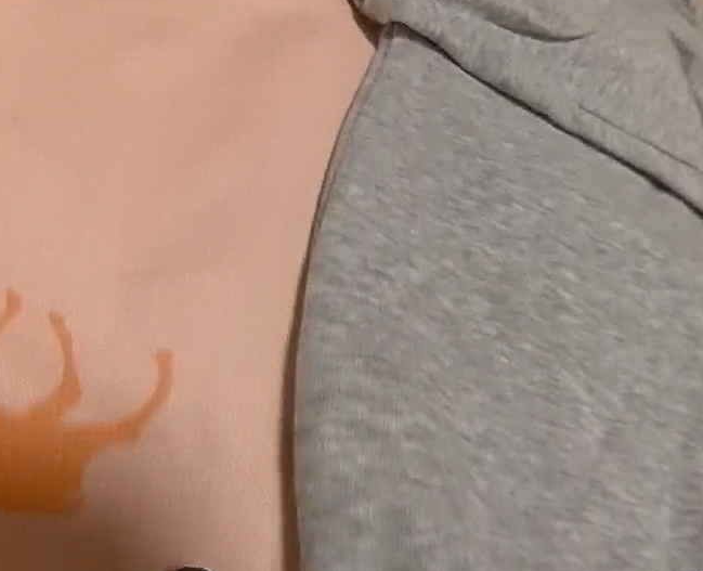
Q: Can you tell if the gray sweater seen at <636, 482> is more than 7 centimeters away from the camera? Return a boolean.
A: true
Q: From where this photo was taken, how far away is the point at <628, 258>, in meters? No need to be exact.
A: 0.20 meters or so.
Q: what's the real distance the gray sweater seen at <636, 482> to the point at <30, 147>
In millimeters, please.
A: Approximately 169 millimeters.
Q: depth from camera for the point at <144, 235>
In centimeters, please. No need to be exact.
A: Close to 14 centimeters.
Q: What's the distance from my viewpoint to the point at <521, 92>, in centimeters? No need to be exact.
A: 23 centimeters, roughly.
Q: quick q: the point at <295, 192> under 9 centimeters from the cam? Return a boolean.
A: false
